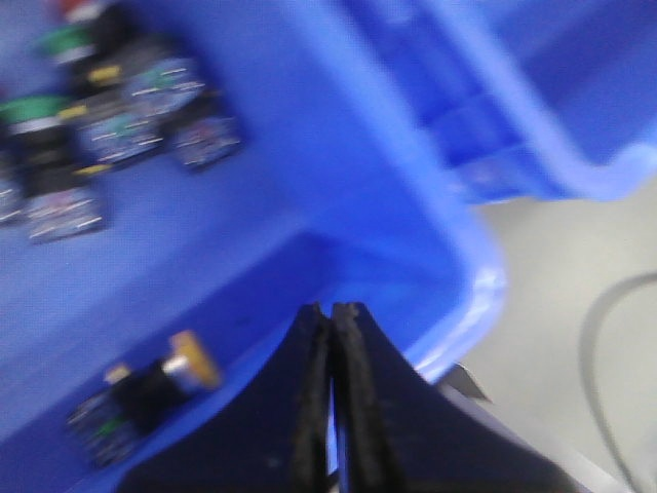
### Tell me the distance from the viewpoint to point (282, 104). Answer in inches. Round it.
9 inches

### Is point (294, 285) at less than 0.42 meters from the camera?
yes

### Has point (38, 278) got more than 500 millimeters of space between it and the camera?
no

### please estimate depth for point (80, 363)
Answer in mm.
292 millimeters

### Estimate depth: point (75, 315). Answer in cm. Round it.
29 centimeters

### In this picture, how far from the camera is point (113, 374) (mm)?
294 millimeters

